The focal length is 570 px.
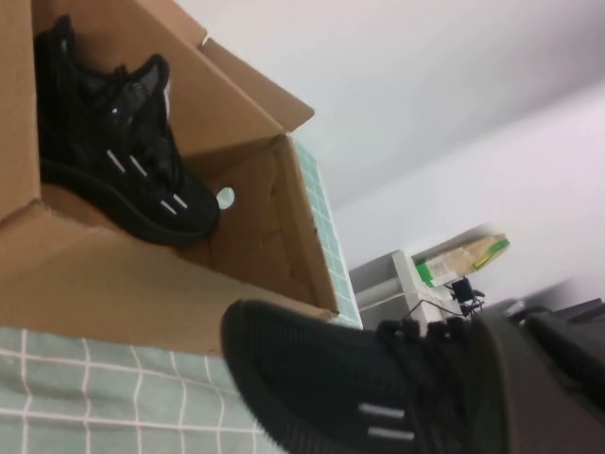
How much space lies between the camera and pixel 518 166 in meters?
1.221

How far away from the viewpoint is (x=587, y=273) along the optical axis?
6.015 ft

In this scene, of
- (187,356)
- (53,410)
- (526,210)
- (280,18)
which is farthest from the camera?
(526,210)

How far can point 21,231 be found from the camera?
10.42 inches

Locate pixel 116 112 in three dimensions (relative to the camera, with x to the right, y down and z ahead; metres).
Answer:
(-0.137, -0.092, 0.430)

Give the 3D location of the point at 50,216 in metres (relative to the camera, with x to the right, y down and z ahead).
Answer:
(-0.112, -0.008, 0.260)

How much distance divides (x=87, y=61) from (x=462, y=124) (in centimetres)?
77.5

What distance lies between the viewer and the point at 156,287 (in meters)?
0.357

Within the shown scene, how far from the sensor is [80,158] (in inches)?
15.87

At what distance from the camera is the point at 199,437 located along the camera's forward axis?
47.1cm

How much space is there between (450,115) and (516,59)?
142 millimetres

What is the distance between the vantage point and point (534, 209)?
1395mm

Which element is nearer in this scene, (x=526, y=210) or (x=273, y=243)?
(x=273, y=243)

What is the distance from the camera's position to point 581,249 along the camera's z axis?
5.452ft

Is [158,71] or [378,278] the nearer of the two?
[158,71]

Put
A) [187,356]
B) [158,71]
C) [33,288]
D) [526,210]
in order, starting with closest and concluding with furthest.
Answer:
1. [33,288]
2. [158,71]
3. [187,356]
4. [526,210]

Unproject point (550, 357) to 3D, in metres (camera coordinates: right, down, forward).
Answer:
(0.040, 0.020, 0.093)

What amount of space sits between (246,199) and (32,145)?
0.334 metres

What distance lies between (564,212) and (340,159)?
0.698 metres

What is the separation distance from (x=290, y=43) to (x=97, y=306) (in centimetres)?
57.5

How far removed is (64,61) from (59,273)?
0.443ft

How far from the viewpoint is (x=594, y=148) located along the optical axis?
122.6 centimetres

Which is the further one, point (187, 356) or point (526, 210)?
point (526, 210)
